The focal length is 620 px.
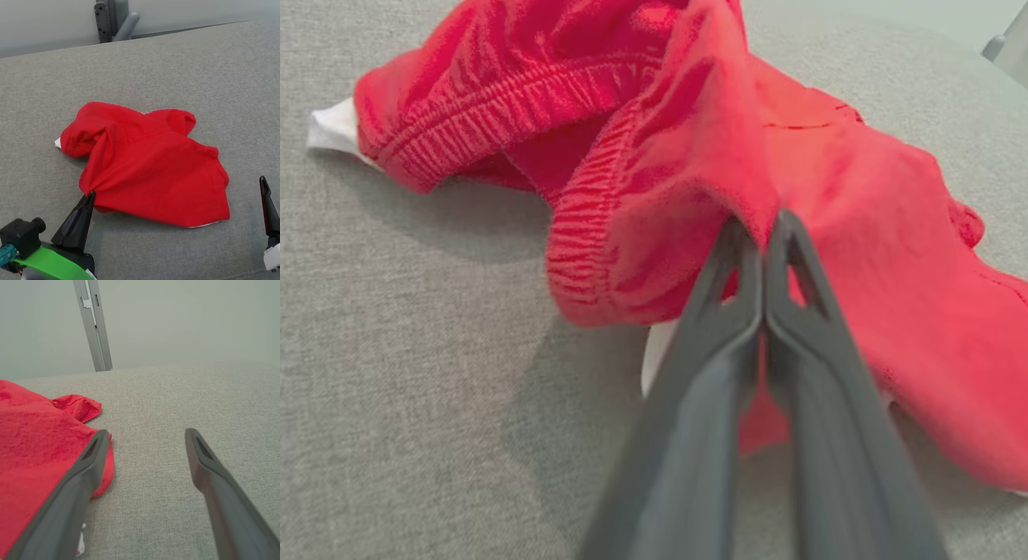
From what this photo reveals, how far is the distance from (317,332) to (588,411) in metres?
0.073

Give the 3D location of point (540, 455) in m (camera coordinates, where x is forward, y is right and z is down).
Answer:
(0.172, -0.029, 0.045)

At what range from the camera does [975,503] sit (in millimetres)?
208

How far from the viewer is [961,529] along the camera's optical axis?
20.1 cm

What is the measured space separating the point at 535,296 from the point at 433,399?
42 millimetres

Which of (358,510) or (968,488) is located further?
(968,488)

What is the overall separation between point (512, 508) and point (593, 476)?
0.021m

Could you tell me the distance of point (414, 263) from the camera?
19.2cm

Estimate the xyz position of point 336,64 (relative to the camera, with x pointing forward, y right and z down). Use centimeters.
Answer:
(23.2, -11.7, -8.0)

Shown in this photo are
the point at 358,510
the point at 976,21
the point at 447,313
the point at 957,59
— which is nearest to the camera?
the point at 358,510

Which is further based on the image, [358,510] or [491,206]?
[491,206]

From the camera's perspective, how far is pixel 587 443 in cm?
17.7

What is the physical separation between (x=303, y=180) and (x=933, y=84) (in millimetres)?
411

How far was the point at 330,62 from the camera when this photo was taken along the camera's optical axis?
0.761ft

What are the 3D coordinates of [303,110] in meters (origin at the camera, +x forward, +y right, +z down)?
(0.213, -0.117, -0.057)

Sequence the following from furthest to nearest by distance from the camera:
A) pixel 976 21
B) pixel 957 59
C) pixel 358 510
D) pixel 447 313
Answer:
pixel 976 21 → pixel 957 59 → pixel 447 313 → pixel 358 510

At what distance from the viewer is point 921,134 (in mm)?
361

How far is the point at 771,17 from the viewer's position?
411 mm

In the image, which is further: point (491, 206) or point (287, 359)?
point (491, 206)

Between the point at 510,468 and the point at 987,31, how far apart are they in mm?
1201

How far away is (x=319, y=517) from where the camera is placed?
0.150m

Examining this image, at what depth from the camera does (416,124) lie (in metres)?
0.173
